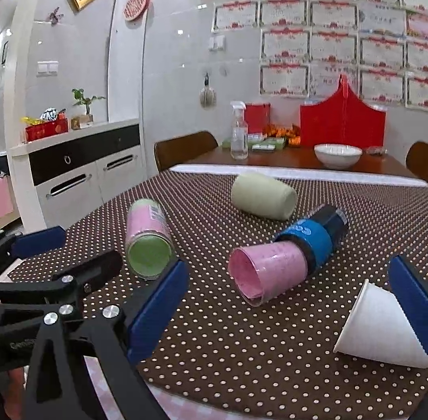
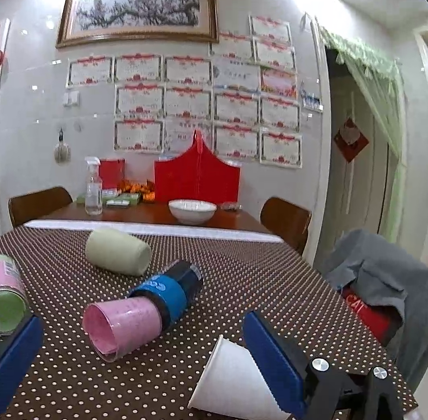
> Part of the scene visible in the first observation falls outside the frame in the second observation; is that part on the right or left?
Left
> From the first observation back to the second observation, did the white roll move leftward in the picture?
Yes
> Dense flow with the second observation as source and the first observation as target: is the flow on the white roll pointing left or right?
Right
